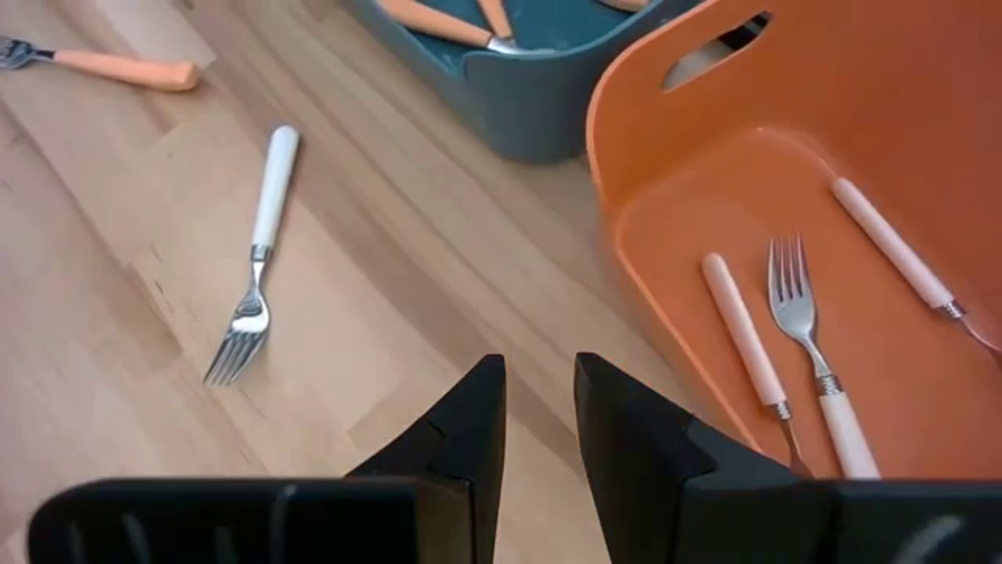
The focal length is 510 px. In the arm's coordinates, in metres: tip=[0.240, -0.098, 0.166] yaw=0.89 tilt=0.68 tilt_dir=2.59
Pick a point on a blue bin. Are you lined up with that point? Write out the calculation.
Blue bin: at (533, 108)
Where the gripper would land if lowered vertically: (546, 418)
Offset right in the image ≈ -0.003 m
Offset up in the image ≈ 0.139 m
Image right, in the arm's axes = (cos(yaw), sin(yaw)) = (cos(0.89), sin(0.89)) = (0.629, 0.777)
Image up, in the arm's axes = (-sin(yaw), cos(yaw)) = (-0.777, 0.629)
Move = offset right × image right + offset up × image up = -0.003 × (0.629, 0.777) + 0.139 × (-0.777, 0.629) = (-0.110, 0.085) m
Target = tip + move = (0.240, -0.098) + (-0.110, 0.085) = (0.130, -0.013) m
Distance to move = √((-0.110)² + 0.085²) = 0.139 m
Lined up (within 0.02 m)? 0.139 ≥ 0.02, so no
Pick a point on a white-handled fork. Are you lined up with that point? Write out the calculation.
White-handled fork: at (257, 257)
Where the gripper would land if lowered vertically: (546, 418)
Offset right in the image ≈ -0.174 m
Offset up in the image ≈ 0.093 m
Image right, in the arm's axes = (cos(yaw), sin(yaw)) = (cos(0.89), sin(0.89)) = (0.629, 0.777)
Image up, in the arm's axes = (-sin(yaw), cos(yaw)) = (-0.777, 0.629)
Move = offset right × image right + offset up × image up = -0.174 × (0.629, 0.777) + 0.093 × (-0.777, 0.629) = (-0.182, -0.077) m
Target = tip + move = (0.240, -0.098) + (-0.182, -0.077) = (0.058, -0.175) m
Distance to move = √((-0.182)² + (-0.077)²) = 0.198 m
Lined up (within 0.02 m)? 0.198 ≥ 0.02, so no
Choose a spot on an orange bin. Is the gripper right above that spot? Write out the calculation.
Orange bin: at (877, 94)
Where the gripper would land if lowered vertically: (546, 418)
Offset right in the image ≈ 0.175 m
Offset up in the image ≈ 0.159 m
Image right, in the arm's axes = (cos(yaw), sin(yaw)) = (cos(0.89), sin(0.89)) = (0.629, 0.777)
Image up, in the arm's axes = (-sin(yaw), cos(yaw)) = (-0.777, 0.629)
Move = offset right × image right + offset up × image up = 0.175 × (0.629, 0.777) + 0.159 × (-0.777, 0.629) = (-0.013, 0.236) m
Target = tip + move = (0.240, -0.098) + (-0.013, 0.236) = (0.227, 0.138) m
Distance to move = √((-0.013)² + 0.236²) = 0.236 m
Lined up (within 0.02 m)? 0.236 ≥ 0.02, so no
